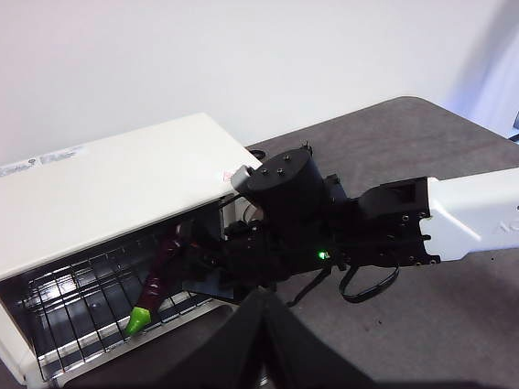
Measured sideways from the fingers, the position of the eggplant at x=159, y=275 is 12.9 centimeters left.
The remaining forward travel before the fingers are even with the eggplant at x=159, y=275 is 35.6 centimeters.
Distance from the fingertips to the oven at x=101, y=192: 42.4 centimeters.
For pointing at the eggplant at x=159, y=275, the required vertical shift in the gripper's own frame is down.
